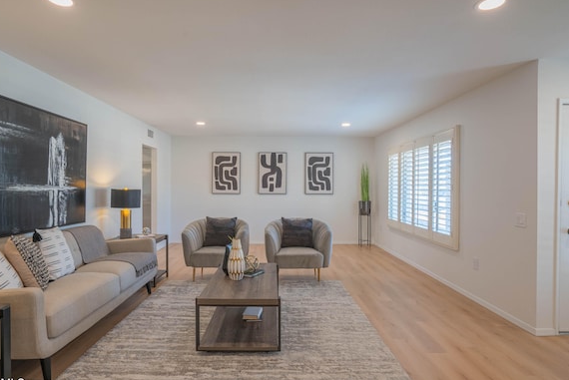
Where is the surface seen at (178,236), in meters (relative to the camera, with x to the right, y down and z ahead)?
(-2.46, 1.08, 7.24)

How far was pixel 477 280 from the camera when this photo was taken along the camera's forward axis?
3763 mm

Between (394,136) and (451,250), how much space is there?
8.85 ft

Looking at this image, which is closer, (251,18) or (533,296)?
(251,18)

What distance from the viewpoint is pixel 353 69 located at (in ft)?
10.3

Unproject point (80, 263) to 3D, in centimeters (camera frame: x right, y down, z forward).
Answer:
(-216, 78, 328)

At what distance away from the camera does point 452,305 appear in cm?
365

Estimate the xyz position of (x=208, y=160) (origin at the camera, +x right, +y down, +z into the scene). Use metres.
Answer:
(-1.75, -0.68, 7.19)

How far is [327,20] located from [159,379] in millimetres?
2725

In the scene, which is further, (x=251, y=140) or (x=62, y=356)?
(x=251, y=140)

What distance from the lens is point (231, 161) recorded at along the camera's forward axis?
23.5ft

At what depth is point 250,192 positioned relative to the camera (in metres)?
7.21

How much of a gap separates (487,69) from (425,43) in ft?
3.39

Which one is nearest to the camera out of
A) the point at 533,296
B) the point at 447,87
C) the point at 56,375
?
the point at 56,375

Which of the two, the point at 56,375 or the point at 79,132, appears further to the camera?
the point at 79,132

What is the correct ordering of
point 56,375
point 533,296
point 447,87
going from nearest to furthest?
1. point 56,375
2. point 533,296
3. point 447,87

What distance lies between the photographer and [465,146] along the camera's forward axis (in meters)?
4.00

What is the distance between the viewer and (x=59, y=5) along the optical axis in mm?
1992

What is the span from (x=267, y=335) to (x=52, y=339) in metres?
1.54

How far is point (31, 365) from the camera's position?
2243 millimetres

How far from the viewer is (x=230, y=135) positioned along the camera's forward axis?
705cm

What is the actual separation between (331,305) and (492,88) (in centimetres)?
295

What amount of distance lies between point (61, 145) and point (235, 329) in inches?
108
